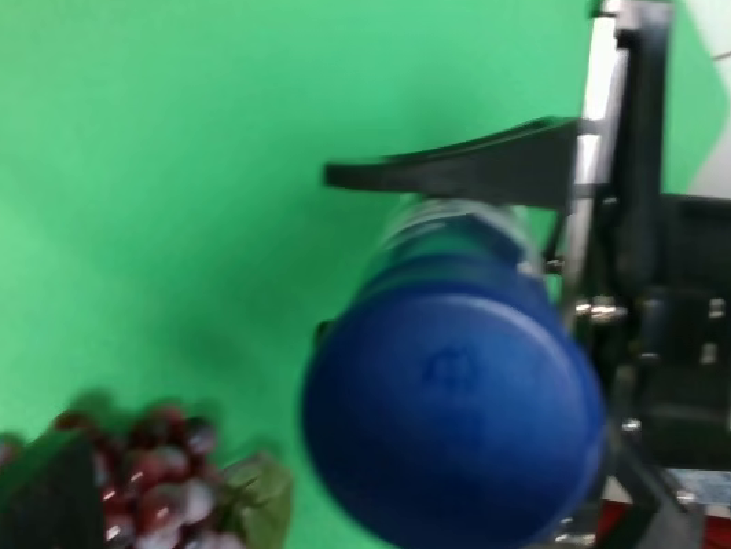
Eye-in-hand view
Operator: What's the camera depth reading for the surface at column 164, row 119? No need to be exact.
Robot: 0.41 meters
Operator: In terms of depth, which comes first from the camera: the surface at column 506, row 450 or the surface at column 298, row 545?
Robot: the surface at column 506, row 450
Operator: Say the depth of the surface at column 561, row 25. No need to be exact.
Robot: 0.60 meters
